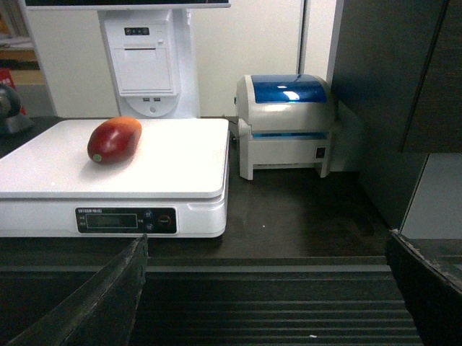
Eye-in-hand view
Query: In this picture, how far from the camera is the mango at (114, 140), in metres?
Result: The mango at (114, 140) sits about 0.398 metres away.
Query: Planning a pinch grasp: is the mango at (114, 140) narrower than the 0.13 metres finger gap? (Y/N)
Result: Y
